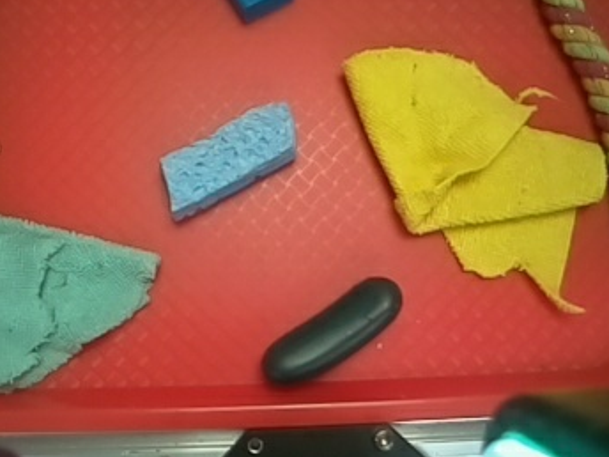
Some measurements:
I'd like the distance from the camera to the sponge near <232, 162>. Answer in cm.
26.9 centimetres
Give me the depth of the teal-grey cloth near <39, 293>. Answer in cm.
26.5 centimetres
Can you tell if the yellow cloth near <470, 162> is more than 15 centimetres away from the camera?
Yes
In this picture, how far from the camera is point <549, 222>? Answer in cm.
29.6 centimetres
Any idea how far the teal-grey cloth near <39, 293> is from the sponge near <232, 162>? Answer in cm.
10.9 centimetres
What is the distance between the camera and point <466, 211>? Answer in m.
0.284 metres
